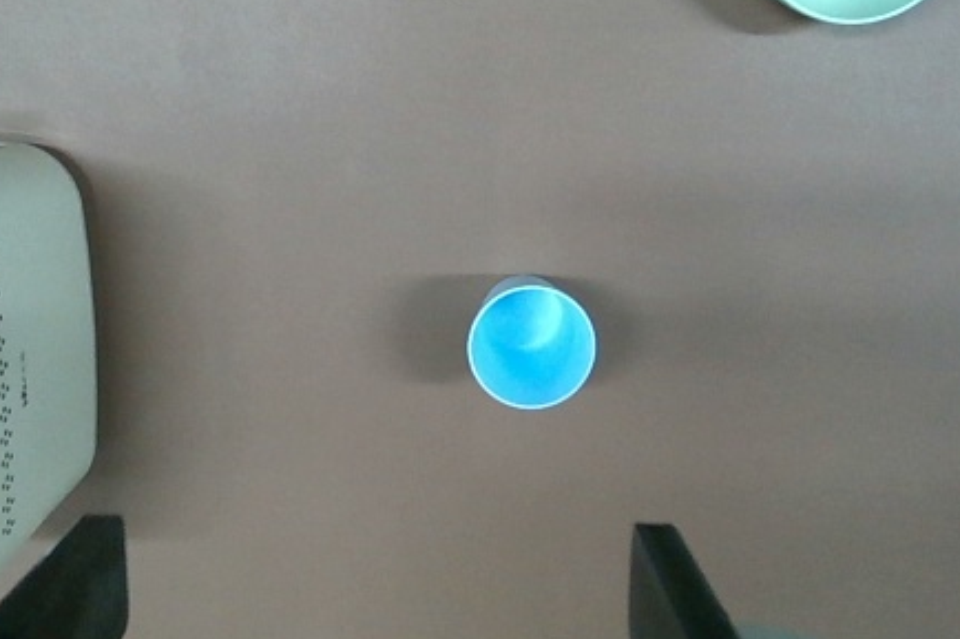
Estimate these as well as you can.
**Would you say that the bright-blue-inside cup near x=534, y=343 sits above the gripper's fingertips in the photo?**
yes

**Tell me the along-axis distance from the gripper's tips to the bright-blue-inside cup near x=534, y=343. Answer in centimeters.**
42.3

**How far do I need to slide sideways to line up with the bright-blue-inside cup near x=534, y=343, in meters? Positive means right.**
+0.078

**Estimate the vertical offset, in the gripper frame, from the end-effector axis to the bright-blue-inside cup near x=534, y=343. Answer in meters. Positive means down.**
+0.042

